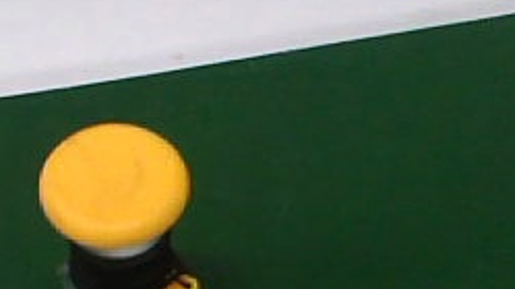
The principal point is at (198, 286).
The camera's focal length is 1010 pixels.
Q: Give three numbers, x, y, z, in centimetres: the position of the yellow button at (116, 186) relative to the camera, with axes x right, y down, z forward.
A: (-2.0, -2.5, 25.4)
